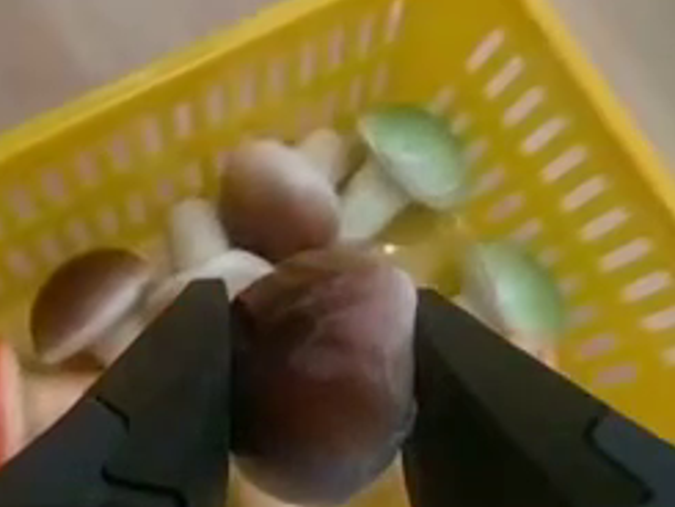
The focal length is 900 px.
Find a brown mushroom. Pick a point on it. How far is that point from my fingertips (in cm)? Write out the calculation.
Where the fingertips would meet: at (331, 323), depth: about 10.9 cm
Brown mushroom: at (329, 312), depth: about 9.3 cm
Forward = object depth - fingertip depth = 9.3 - 10.9 = -1.6 cm
Right of the fingertips: about -0.2 cm
Down from the fingertips: about -0.4 cm
Total distance = sqrt(forward^2 + right^2 + down^2) = sqrt((-1.6)^2 + (-0.2)^2 + (-0.4)^2) = 1.7 cm
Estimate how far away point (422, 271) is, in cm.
20.5
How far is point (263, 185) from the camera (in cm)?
18.7
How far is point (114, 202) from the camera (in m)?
0.19
